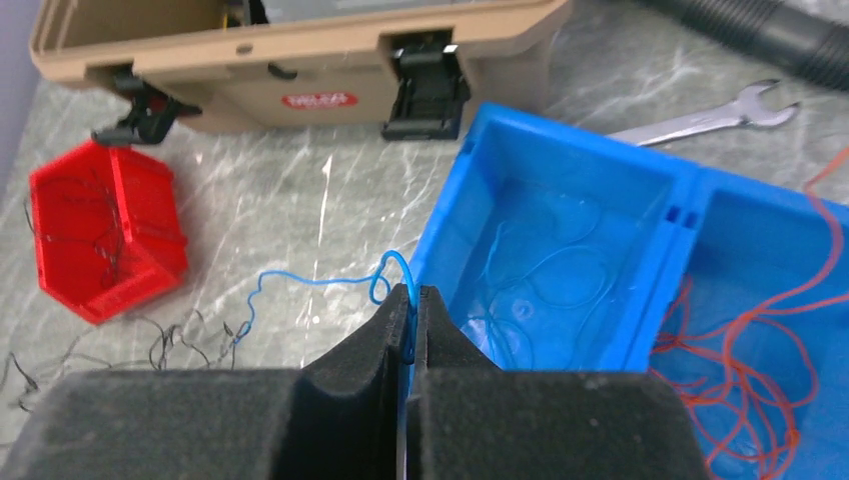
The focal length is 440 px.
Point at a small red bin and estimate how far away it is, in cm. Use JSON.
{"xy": [110, 240], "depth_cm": 52.5}
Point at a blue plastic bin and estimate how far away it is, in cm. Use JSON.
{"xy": [550, 234], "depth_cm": 39.3}
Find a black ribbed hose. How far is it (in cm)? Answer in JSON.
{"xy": [762, 27], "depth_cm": 35.2}
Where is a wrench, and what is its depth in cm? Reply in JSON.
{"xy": [744, 112], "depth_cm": 37.1}
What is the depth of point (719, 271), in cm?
35.0
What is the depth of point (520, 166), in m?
0.38
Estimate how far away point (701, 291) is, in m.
0.35
